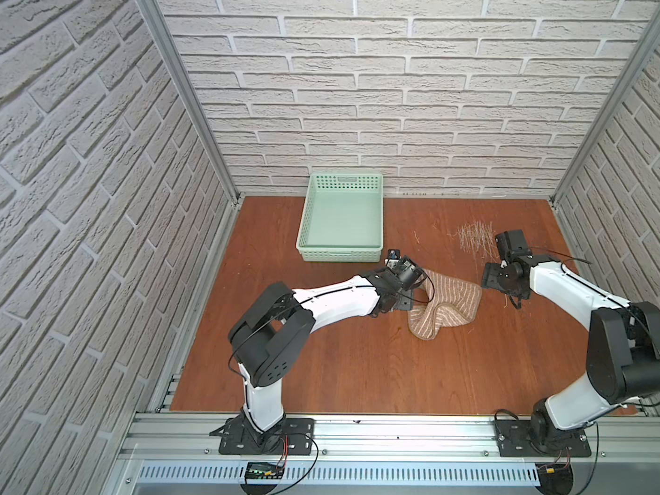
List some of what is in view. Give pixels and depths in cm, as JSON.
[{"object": "aluminium front rail frame", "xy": [421, 449], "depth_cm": 75.2}, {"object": "mint green plastic basket", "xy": [343, 217], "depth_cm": 117.4}]
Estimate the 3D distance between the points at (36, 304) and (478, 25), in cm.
104.6
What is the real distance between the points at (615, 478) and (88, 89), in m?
1.297
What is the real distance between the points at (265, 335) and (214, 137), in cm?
81.1
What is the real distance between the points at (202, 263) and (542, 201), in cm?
118.5
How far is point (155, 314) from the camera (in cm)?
84.4
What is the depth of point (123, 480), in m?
0.707
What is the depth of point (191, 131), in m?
1.003
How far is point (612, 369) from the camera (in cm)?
45.9
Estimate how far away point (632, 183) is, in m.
0.903
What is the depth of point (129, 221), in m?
0.744
